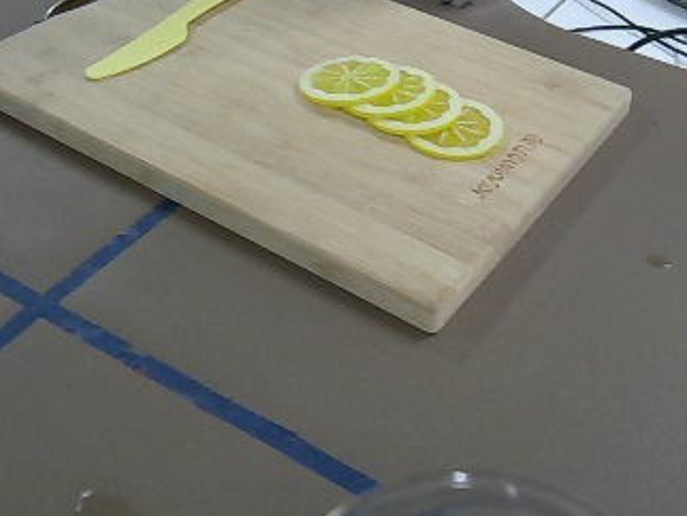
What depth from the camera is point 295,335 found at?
0.450 m

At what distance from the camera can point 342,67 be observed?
0.581 metres

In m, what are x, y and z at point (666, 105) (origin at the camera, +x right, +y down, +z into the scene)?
(0.204, -0.096, 0.611)

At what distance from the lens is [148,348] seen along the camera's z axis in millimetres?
439

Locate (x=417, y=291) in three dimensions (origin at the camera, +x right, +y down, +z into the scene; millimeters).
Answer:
(34, 15, 450)

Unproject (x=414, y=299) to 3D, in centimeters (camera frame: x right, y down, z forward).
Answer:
(3.2, 1.9, 44.9)

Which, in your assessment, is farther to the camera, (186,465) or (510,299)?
(510,299)

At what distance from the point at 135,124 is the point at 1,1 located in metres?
0.206

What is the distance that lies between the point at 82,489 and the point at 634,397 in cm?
23.2

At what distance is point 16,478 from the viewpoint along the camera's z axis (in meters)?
0.387

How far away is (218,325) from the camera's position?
0.452 meters

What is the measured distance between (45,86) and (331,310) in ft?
0.741

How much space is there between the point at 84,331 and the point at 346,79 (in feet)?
0.712

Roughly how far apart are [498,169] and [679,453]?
0.584 feet

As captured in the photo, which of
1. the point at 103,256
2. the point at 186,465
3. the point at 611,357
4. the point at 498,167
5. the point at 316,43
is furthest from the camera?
the point at 316,43

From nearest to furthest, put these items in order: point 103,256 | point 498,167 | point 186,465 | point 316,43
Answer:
point 186,465 → point 103,256 → point 498,167 → point 316,43

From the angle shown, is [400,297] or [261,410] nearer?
[261,410]

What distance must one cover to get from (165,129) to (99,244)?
82 millimetres

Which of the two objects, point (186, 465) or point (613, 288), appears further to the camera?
point (613, 288)

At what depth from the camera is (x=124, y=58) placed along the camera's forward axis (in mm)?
584

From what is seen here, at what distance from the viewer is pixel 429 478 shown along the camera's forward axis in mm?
394

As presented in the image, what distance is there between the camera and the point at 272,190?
19.68 inches

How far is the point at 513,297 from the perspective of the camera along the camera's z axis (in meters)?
0.475
